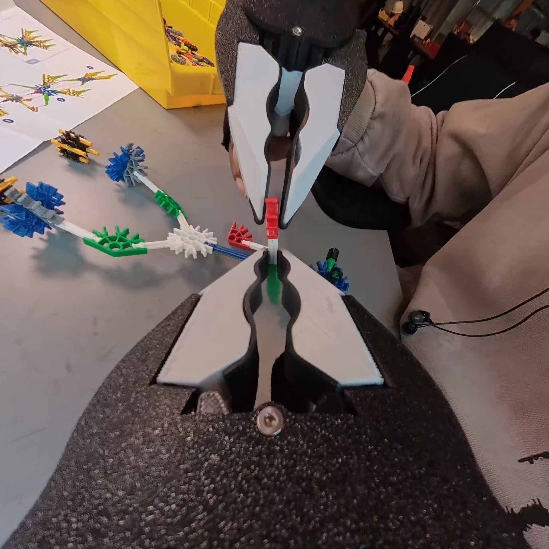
- Point (41, 413) vs point (377, 314): is the first one nearer the camera?
[A] Yes
[B] No
- A
- Give me the direct distance from point (377, 314) to point (170, 39).
[A] 102 centimetres
[B] 56 centimetres
- B
- How far apart are point (390, 379) and point (483, 80) in real space, point to point?
[A] 148 centimetres
[B] 275 centimetres
[C] 80 centimetres
- A
- What's the z-distance of point (170, 39) from the camera?
[A] 5 centimetres
[B] 20 centimetres
[C] 40 centimetres
[D] 10 centimetres
- C
- Estimate the distance from the camera to point (483, 80).
[A] 59 centimetres
[B] 96 centimetres
[C] 36 centimetres
- B
- Point (447, 298) is how far from the camera?
[A] 84 centimetres
[B] 43 centimetres
[C] 12 centimetres
[D] 22 centimetres
- D
- How far back from the lens is point (309, 384)?
[A] 7 centimetres
[B] 4 centimetres
- A
